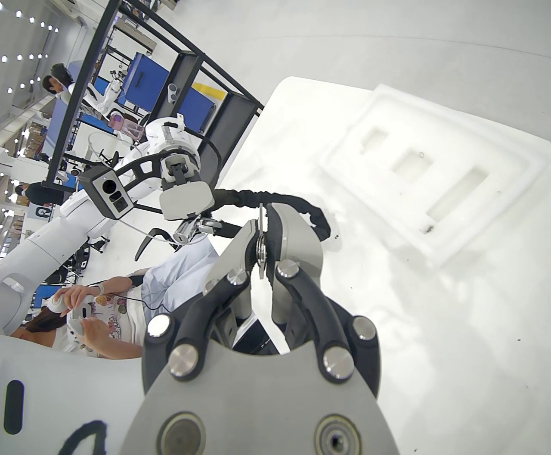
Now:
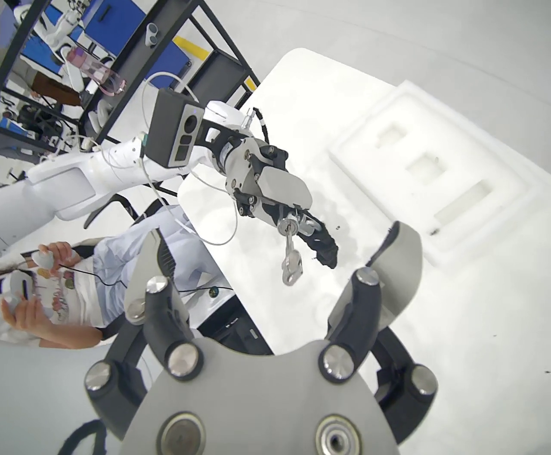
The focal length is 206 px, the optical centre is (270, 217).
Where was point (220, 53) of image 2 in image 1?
[233, 94]
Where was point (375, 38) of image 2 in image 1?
[376, 43]
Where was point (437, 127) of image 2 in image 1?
[417, 122]
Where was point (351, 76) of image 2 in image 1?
[333, 92]
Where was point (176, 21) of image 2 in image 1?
[188, 78]
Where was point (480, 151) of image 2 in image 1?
[467, 137]
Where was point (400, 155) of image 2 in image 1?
[385, 157]
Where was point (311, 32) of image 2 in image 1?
[315, 54]
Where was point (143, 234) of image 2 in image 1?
[180, 261]
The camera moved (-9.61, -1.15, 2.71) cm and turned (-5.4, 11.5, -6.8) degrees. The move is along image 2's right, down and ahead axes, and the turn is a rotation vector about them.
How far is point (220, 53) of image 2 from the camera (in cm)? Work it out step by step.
Match in image 1: (233, 94)
Lens distortion: too large to triangulate
Depth by eye ≈ 108.3 cm
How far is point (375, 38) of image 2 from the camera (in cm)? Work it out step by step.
Match in image 1: (376, 43)
Lens distortion: too large to triangulate
Depth by eye ≈ 111.3 cm
